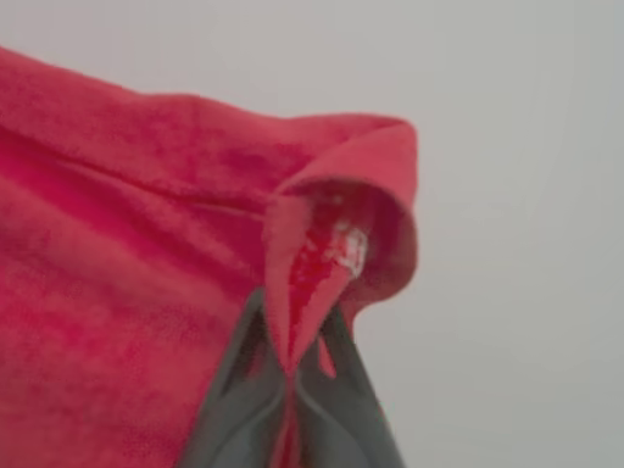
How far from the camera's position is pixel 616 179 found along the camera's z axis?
0.288m

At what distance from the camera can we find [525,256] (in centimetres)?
28.6

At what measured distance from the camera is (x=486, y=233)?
0.931 ft

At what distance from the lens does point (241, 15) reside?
280mm

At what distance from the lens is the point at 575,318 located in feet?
0.940
